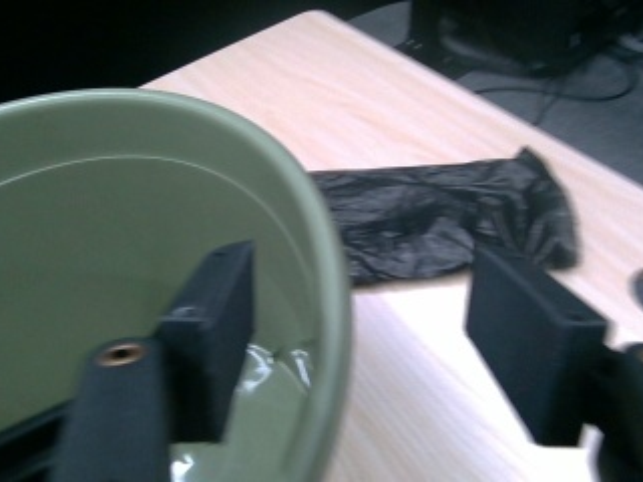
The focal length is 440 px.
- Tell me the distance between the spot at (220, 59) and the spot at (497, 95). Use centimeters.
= 124.0
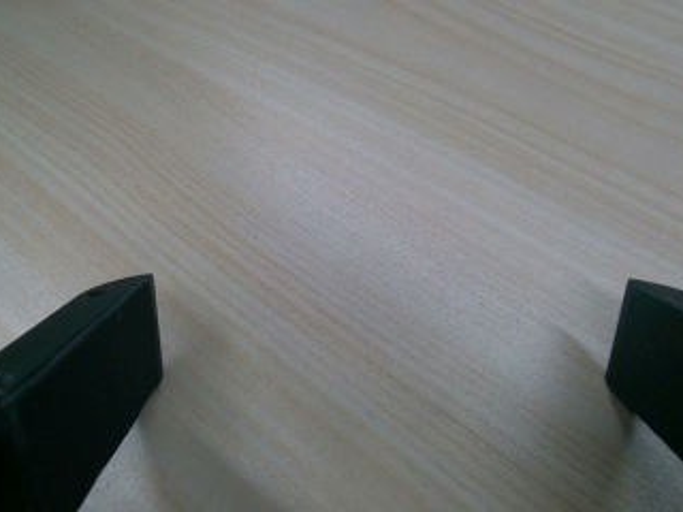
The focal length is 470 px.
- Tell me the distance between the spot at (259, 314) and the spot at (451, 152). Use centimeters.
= 6.6
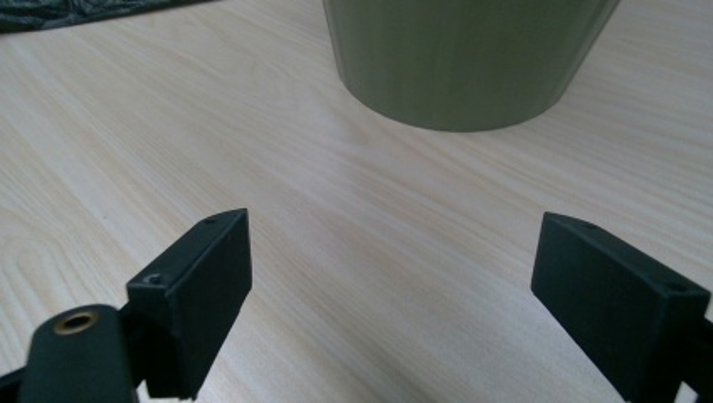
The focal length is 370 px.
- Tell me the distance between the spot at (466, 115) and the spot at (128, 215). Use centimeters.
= 19.3
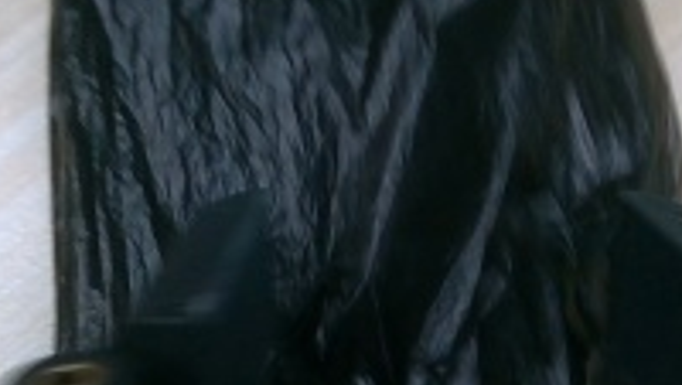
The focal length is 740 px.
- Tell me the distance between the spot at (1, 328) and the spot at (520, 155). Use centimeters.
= 9.8
